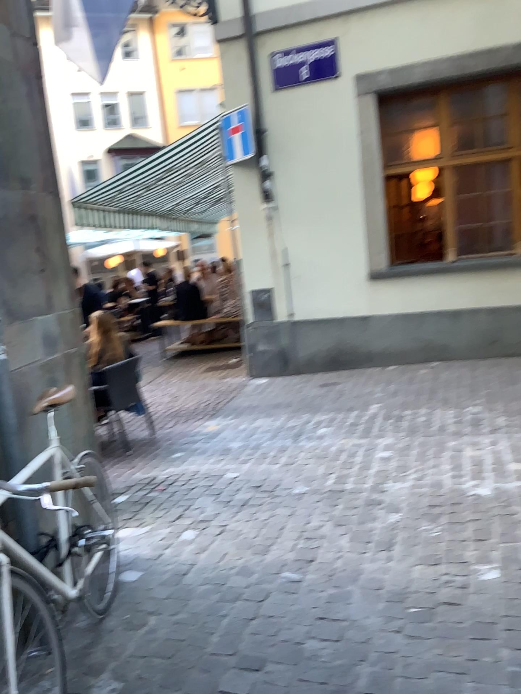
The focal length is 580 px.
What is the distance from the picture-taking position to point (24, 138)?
7.86 ft

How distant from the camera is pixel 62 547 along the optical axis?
7.08ft

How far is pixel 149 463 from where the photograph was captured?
15.0ft

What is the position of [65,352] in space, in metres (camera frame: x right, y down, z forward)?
(-0.89, 0.06, 2.64)

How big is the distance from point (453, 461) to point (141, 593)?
2.10 metres

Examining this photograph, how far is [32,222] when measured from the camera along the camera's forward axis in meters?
2.43

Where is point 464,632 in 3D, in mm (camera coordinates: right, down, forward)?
(718, 1025, 2023)

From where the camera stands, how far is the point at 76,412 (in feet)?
8.79

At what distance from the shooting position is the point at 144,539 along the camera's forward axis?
3.06 m

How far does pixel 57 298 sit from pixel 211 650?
1.58m

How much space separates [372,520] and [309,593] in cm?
71

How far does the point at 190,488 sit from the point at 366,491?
3.87 feet

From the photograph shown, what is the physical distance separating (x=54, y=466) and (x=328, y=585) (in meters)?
1.23

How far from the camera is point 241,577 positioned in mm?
2561

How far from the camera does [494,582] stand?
7.50 feet

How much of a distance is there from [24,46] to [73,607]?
236cm

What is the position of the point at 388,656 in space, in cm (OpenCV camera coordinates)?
(43, 106, 193)

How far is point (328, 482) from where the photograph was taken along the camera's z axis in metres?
3.58
